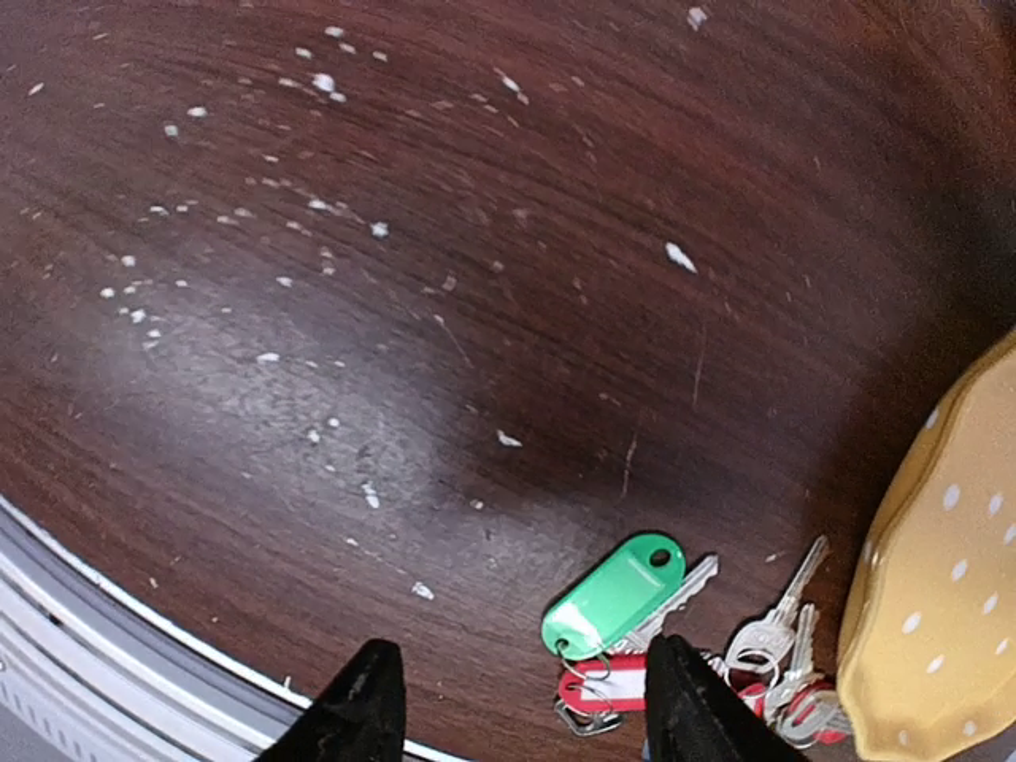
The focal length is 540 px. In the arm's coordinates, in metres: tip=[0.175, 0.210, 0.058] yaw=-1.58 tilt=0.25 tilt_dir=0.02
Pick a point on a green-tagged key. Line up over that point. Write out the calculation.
Green-tagged key: pixel (632, 583)
Spot straight below the gripper: (523, 544)
Gap right in the picture ≈ 0.031 m
Gap up in the picture ≈ -0.014 m
Picture right, in the arm's axes = (cos(yaw), sin(yaw)) = (cos(-1.58), sin(-1.58)) = (-0.009, -1.000)
Picture up, in the arm's axes = (-sin(yaw), cos(yaw)) = (1.000, -0.009)
Move = gap right · picture right + gap up · picture up = 0.031 · (-0.009, -1.000) + (-0.014) · (1.000, -0.009) = (-0.014, -0.031) m
Target = tip + move = (0.175, 0.210) + (-0.014, -0.031) = (0.161, 0.179) m
Distance to move = √((-0.014)² + (-0.031)²) = 0.034 m
Lined up to begin with (within 0.02 m)? 0.034 ≥ 0.02, so no
